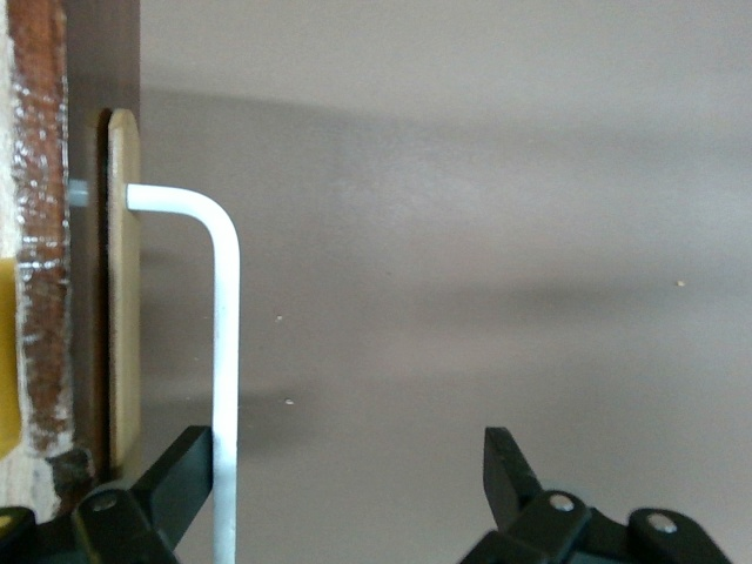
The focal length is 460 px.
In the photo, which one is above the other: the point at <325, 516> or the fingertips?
the fingertips
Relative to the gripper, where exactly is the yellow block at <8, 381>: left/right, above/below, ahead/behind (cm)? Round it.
left by 8 cm, then up by 4 cm, then back by 5 cm
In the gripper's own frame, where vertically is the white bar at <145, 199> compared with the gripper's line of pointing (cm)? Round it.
up by 9 cm
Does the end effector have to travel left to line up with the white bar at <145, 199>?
yes
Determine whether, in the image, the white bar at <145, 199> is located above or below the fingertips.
above
